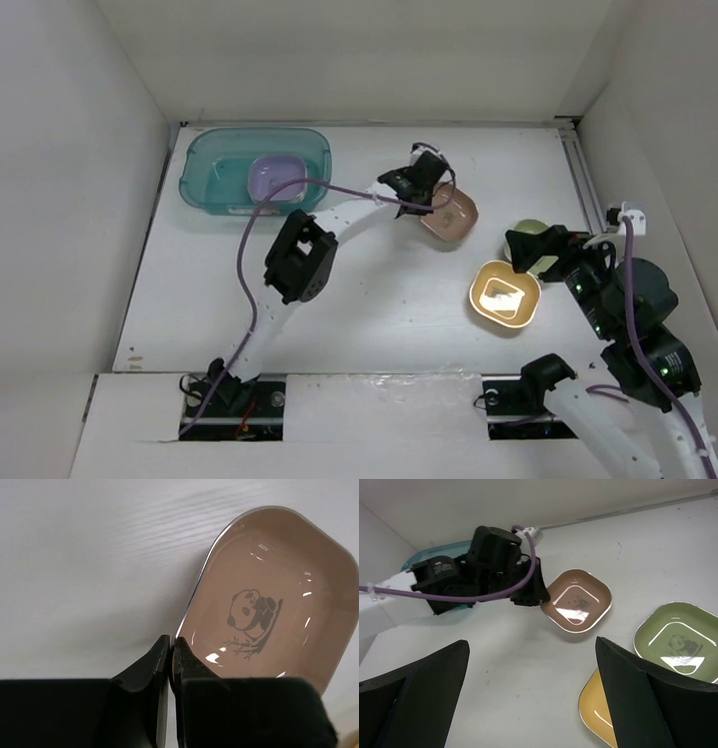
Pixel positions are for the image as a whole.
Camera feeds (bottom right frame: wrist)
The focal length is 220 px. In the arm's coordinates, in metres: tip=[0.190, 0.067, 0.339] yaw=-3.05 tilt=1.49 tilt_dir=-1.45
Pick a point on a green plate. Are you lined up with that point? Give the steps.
Green plate: pixel (678, 641)
Going straight down, the gripper lands at: (603, 720)
Error right in the image: about 0.160 m
Error up in the image: about 0.124 m
Image right, in the arm's axes = (cos(yaw), sin(yaw)) = (cos(-3.05), sin(-3.05)) = (-0.996, -0.091)
Image up, in the arm's axes = (-sin(yaw), cos(yaw)) = (0.091, -0.996)
Move = error right * image right + error up * image up = 0.160 * (-0.996, -0.091) + 0.124 * (0.091, -0.996) = (-0.148, -0.138) m
Target = tip + move = (0.190, 0.067) + (-0.148, -0.138) = (0.042, -0.071) m
Length of the move = sqrt((-0.148)^2 + (-0.138)^2) = 0.202 m
Lined up (within 0.02 m)? 0.202 >= 0.02, so no
